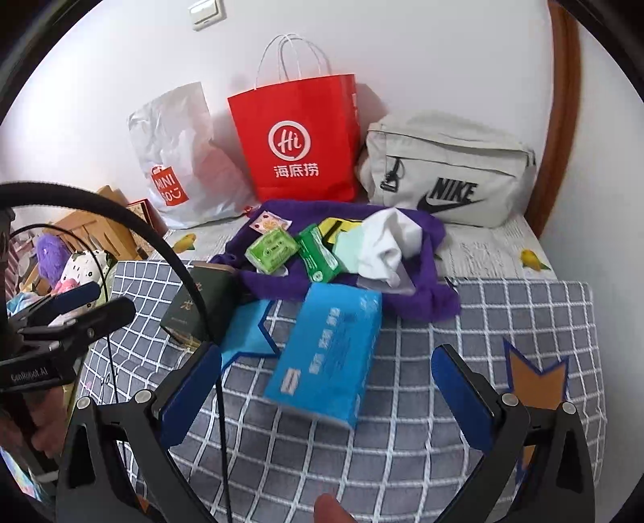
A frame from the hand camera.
How far off is the point at (172, 151) from whoever took this picture?
[A] 38.0 centimeters
[B] 9.2 centimeters
[C] 14.7 centimeters
[D] 23.7 centimeters
[A] 38.0 centimeters
How far is the point at (418, 381) from me, looking through this camera?
[A] 25.8 centimeters
[B] 13.3 centimeters
[A] 25.8 centimeters
20 centimeters — is the point at (401, 298) closer than that to the camera?
[A] Yes
[B] No
[B] No
What distance is there between the point at (401, 298) and the point at (434, 214)?
[A] 114.0 centimeters
[B] 38.1 centimeters
[C] 65.9 centimeters
[D] 22.0 centimeters
[D] 22.0 centimeters
Estimate the camera's range to the point at (341, 214).
[A] 46.8 centimeters
[B] 15.3 centimeters
[C] 26.7 centimeters
[A] 46.8 centimeters
Using depth, how far is the point at (191, 244) from the point at (341, 214)?
[A] 88.7 centimeters
[B] 55.4 centimeters
[C] 34.6 centimeters
[C] 34.6 centimeters
How far off is the point at (398, 464) from whoever took this picture?
[A] 19.5 centimeters
[B] 11.1 centimeters
[A] 19.5 centimeters
